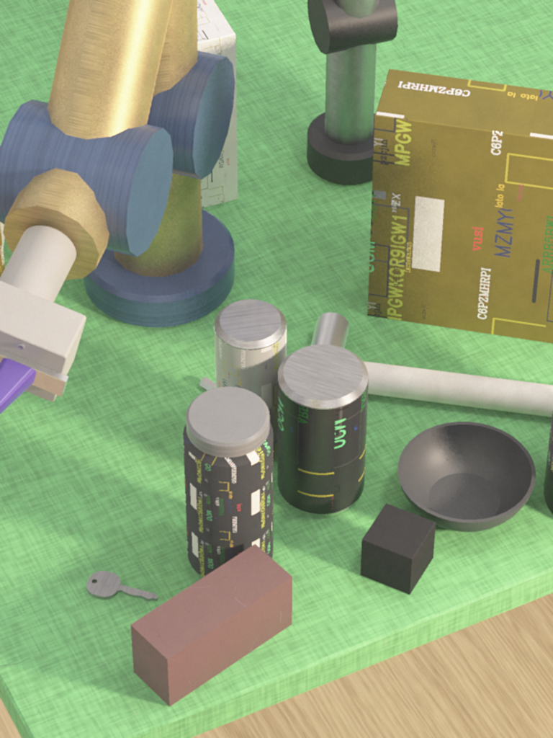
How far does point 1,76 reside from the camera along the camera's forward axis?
219.7cm

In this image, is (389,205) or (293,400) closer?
(293,400)

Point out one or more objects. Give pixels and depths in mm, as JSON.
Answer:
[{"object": "key", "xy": [113, 587], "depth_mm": 1762}, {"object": "can", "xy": [322, 429], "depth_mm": 1747}]

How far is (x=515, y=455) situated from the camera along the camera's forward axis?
71.89 inches

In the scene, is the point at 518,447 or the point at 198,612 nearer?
the point at 198,612

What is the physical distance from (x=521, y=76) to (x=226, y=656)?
28.64 inches

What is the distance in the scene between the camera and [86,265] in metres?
1.745

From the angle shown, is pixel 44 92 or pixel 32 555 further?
pixel 44 92

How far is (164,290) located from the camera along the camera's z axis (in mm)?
1942

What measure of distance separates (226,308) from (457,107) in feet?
0.777

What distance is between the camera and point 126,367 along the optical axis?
75.96 inches

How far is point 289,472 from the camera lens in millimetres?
1795

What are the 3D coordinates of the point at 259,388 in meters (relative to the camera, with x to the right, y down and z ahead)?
(-0.013, 0.014, 1.787)

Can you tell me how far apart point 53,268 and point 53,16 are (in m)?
0.615

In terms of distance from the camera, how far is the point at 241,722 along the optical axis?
2.783 m

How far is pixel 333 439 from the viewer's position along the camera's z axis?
5.761ft

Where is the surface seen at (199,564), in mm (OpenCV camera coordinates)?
(-56, 142, 1760)

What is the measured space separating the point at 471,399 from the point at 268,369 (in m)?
0.191
